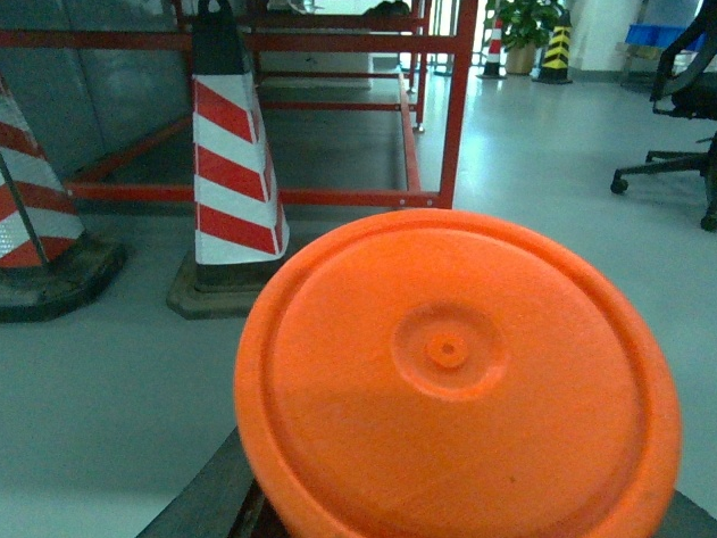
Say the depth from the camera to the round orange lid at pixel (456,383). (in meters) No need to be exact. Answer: 0.06 m.
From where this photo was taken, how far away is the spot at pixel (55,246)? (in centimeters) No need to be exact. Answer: 110 cm.
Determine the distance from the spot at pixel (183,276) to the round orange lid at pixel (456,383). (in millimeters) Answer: 1192 mm.
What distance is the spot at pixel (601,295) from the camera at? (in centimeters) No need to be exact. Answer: 6 cm.
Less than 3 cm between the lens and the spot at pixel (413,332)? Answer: No.
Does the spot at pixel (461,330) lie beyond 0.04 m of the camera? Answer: Yes.
